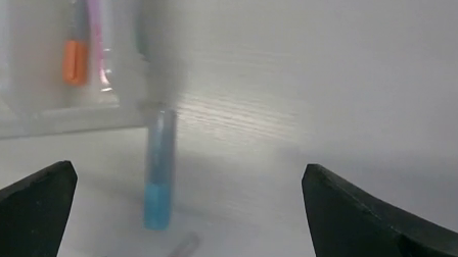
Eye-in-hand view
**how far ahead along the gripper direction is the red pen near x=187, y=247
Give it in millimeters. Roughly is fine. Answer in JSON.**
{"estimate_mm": 74}

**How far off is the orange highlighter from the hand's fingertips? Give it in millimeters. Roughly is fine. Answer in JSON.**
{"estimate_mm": 304}

